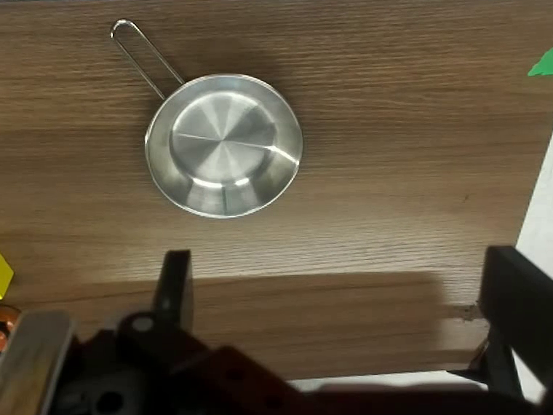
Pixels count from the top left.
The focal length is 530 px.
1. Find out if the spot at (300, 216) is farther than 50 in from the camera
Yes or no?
No
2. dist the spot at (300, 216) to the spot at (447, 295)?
19.8 cm
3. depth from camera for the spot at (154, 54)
43.1 cm
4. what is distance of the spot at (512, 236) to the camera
56.5 cm
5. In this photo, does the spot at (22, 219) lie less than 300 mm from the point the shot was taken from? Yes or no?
No
